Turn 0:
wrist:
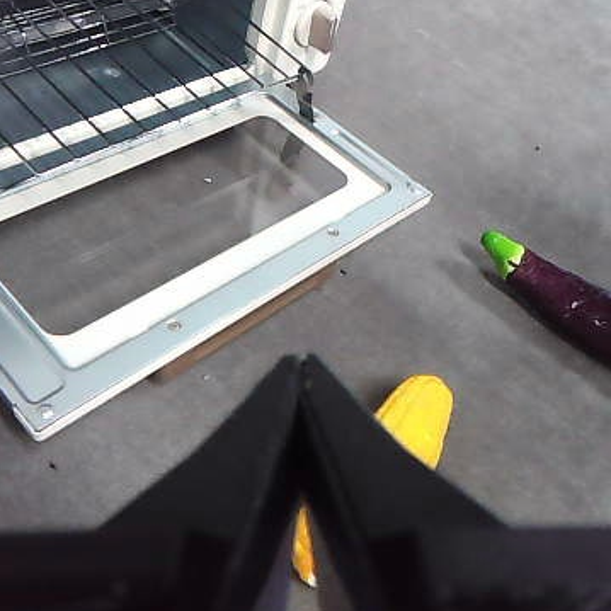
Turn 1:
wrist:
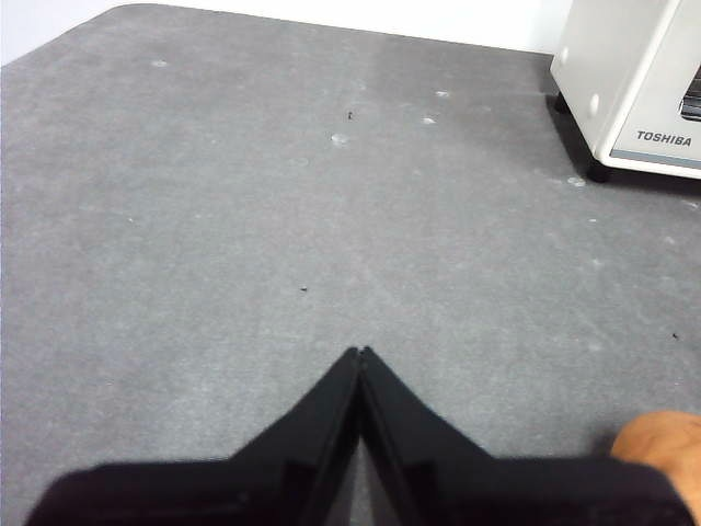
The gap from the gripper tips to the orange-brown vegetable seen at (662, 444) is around 12.8 cm.
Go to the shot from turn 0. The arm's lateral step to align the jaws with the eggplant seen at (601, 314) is 19.0 cm to the right.
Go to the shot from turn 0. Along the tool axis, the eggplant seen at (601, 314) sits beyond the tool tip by 33.4 cm.
